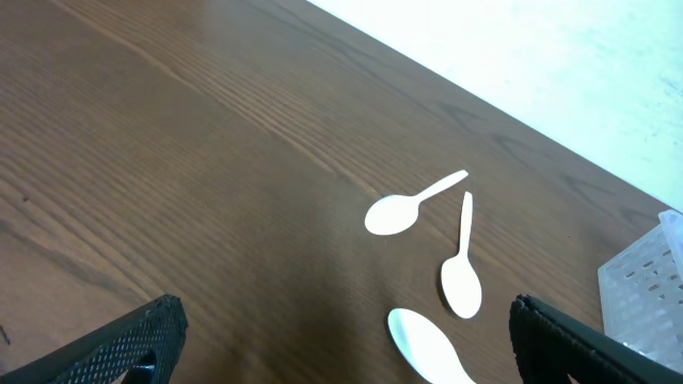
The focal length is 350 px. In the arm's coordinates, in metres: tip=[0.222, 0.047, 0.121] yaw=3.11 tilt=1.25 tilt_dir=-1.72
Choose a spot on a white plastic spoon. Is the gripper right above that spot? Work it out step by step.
White plastic spoon: pixel (425, 347)
Going straight down, the gripper lands: below the picture
Gap right in the picture ≈ 0.106 m
Gap up in the picture ≈ 0.046 m
Picture right, in the arm's axes = (cos(yaw), sin(yaw)) = (cos(3.11), sin(3.11)) = (-1.000, 0.032)
Picture up, in the arm's axes = (-sin(yaw), cos(yaw)) = (-0.032, -1.000)
Move = gap right · picture right + gap up · picture up = 0.106 · (-1.000, 0.032) + 0.046 · (-0.032, -1.000) = (-0.107, -0.043) m
Target = tip + move = (0.222, 0.047) + (-0.107, -0.043) = (0.115, 0.004) m
Distance to move = √((-0.107)² + (-0.043)²) = 0.115 m
Lined up (within 0.02 m)? 0.115 ≥ 0.02, so no
